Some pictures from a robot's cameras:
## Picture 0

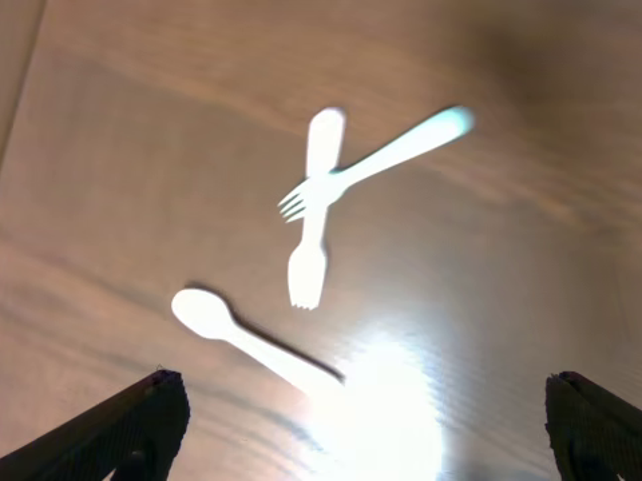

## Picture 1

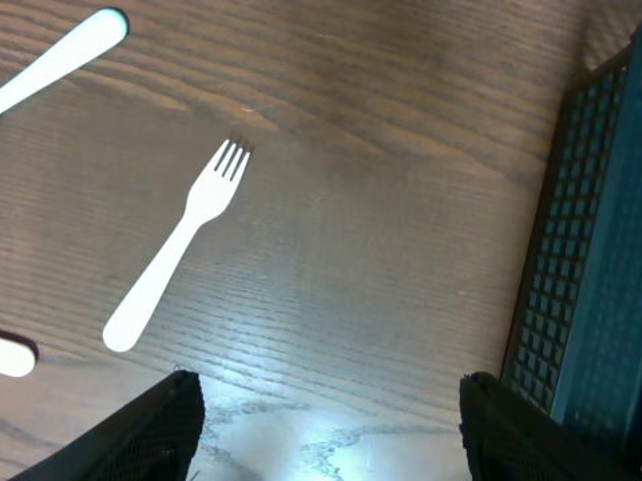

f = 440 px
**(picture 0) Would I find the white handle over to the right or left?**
right

